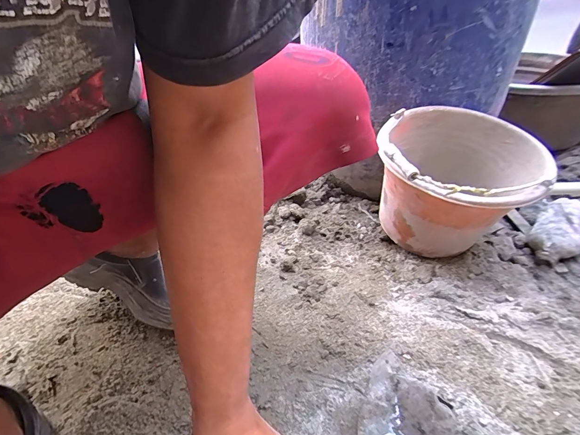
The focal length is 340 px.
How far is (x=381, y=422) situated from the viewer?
0.416 metres

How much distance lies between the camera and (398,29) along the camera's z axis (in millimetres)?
655

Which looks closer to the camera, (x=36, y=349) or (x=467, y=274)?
(x=36, y=349)

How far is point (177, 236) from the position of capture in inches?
10.01

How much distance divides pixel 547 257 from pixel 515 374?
0.967 feet

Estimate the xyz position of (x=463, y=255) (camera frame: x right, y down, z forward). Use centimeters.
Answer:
(33.0, 7.3, 67.1)

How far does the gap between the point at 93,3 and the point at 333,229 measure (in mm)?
689

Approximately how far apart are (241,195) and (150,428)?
1.176 feet

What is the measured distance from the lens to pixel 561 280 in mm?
622

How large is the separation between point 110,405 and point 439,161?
0.736 meters

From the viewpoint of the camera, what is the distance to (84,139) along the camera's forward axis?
0.848ft

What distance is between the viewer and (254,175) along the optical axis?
264 mm

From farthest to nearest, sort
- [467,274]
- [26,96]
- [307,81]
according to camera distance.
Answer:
[467,274] → [307,81] → [26,96]

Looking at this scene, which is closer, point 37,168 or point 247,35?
point 247,35

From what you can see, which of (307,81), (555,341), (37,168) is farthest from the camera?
(555,341)

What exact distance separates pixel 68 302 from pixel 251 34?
0.600m

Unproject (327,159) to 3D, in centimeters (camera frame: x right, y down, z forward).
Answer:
(3.8, -6.1, 36.0)

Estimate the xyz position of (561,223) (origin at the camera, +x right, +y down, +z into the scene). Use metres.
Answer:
(0.510, 0.011, 0.672)

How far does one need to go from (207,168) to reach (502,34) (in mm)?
707

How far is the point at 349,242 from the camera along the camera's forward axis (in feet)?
2.513

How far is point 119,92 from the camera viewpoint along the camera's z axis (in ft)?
0.685

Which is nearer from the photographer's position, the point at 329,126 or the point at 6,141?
the point at 6,141

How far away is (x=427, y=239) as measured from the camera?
625 mm
